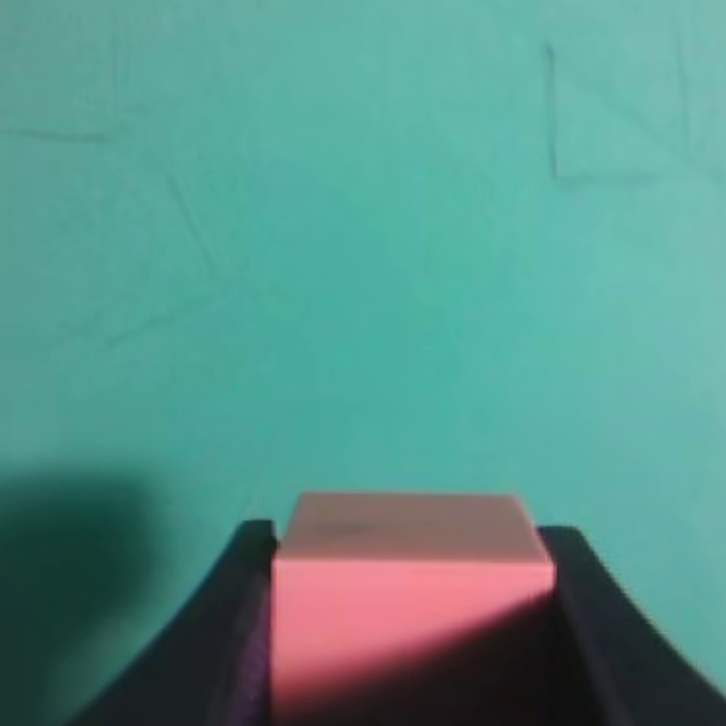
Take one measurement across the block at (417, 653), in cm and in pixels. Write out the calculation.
Real size ≈ 3.0 cm
Opposite edges: (271, 653), (544, 653)
Size in the image = 544 − 271 = 273 px
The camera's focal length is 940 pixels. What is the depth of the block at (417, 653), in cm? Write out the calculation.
Distance = focal length × real size ÷ size in the image = 940 × 3.0 ÷ 273 = 10.3 cm
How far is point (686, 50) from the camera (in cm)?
21.4
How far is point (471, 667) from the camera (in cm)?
10.4
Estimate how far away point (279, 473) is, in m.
0.221
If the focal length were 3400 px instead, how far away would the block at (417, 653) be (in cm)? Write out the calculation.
Distance = focal length × real size ÷ size in the image = 3400 × 3.0 ÷ 273 = 37.4 cm
